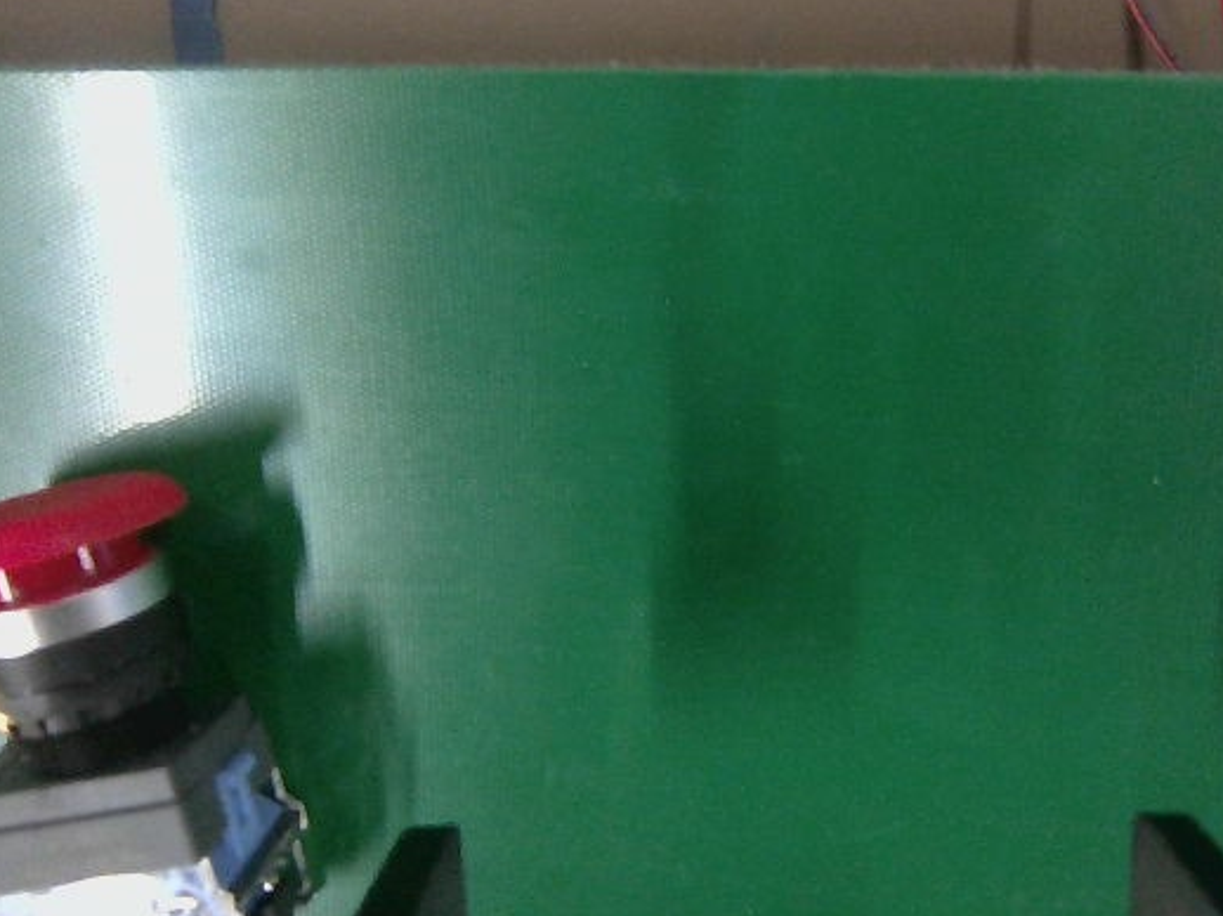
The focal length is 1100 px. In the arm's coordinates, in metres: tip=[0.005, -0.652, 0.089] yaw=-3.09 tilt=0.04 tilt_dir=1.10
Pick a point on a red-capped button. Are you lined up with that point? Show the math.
Red-capped button: at (29, 551)
Spot straight below the gripper: (782, 773)
Error right in the image ≈ -0.105 m
Error up in the image ≈ 0.047 m
Image right, in the arm's axes = (cos(yaw), sin(yaw)) = (cos(-3.09), sin(-3.09)) = (-0.999, -0.052)
Image up, in the arm's axes = (-sin(yaw), cos(yaw)) = (0.052, -0.999)
Move = error right × image right + error up × image up = -0.105 × (-0.999, -0.052) + 0.047 × (0.052, -0.999) = (0.107, -0.041) m
Goal = tip + move = (0.005, -0.652) + (0.107, -0.041) = (0.112, -0.693) m
Distance to move = √(0.107² + (-0.041)²) = 0.115 m
Lined up (within 0.02 m)? 0.115 ≥ 0.02, so no
